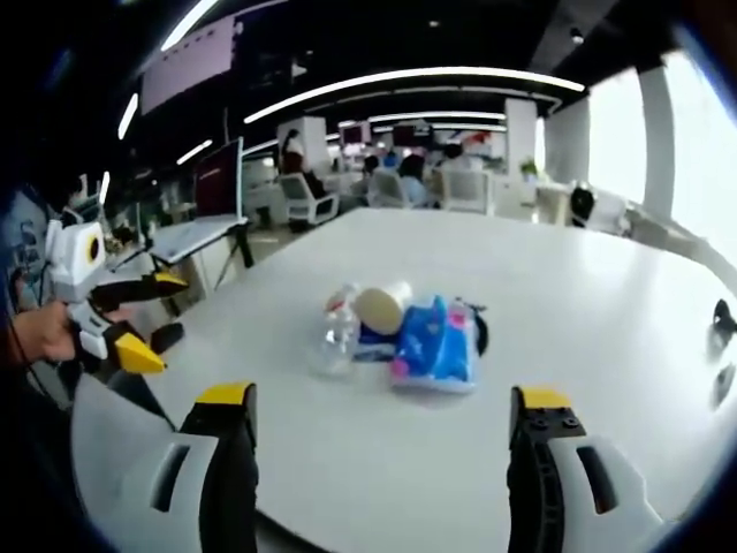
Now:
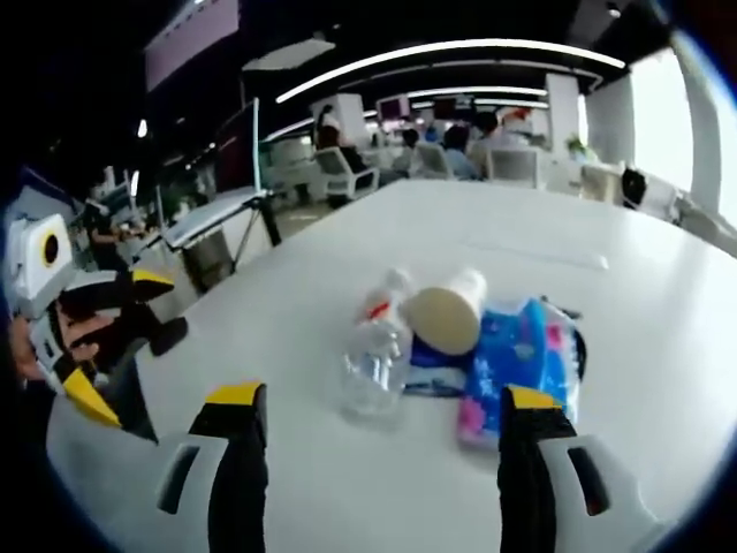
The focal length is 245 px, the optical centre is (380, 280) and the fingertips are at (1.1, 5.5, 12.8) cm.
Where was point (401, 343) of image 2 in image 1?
[352, 327]
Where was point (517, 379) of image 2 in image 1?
[429, 345]
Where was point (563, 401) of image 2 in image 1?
[464, 359]
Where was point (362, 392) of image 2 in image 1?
[325, 360]
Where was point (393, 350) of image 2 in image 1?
[346, 331]
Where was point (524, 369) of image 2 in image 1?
[434, 339]
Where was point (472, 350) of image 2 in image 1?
[399, 331]
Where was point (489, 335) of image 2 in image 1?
[411, 320]
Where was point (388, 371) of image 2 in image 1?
[344, 345]
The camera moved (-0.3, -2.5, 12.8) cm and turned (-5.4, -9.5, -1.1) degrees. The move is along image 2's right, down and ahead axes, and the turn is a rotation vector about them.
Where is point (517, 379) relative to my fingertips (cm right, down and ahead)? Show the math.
Same point in image 1: (429, 345)
Lens distortion: too large to triangulate
Estimated depth ≈ 16.7 cm
Right of the camera ≈ 11.3 cm
Down from the camera ≈ 8.2 cm
Offset = (right, down, depth) − fingertips = (11.3, 8.2, 16.7) − (1.1, 5.5, 12.8) = (10.2, 2.7, 3.9) cm
Between the fingers? no
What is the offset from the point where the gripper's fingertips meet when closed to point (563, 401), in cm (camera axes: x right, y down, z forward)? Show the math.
Same point in image 1: (464, 359)
Lens distortion: too large to triangulate
Estimated depth ≈ 14.2 cm
Right of the camera ≈ 15.3 cm
Down from the camera ≈ 10.1 cm
Offset = (right, down, depth) − fingertips = (15.3, 10.1, 14.2) − (1.1, 5.5, 12.8) = (14.2, 4.6, 1.4) cm
Between the fingers? no
